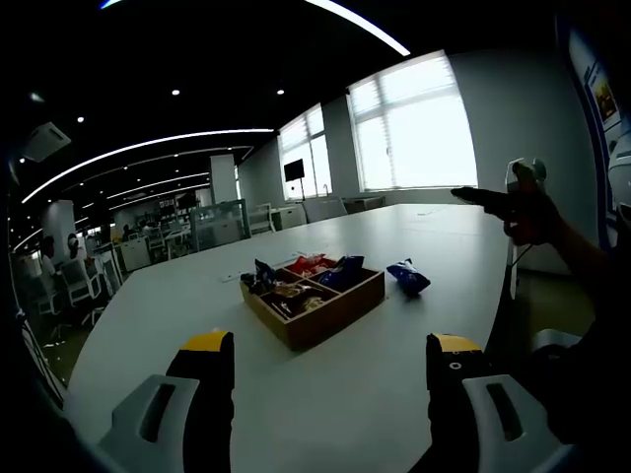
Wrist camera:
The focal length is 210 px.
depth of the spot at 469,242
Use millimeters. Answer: 568 millimeters
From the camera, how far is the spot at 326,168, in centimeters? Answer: 359.1 centimeters
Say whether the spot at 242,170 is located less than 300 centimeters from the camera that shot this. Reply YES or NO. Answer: NO
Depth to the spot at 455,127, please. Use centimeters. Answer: 174.0 centimeters
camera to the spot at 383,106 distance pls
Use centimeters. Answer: 236.6 centimeters
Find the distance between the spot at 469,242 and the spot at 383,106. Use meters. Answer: 2.603 meters
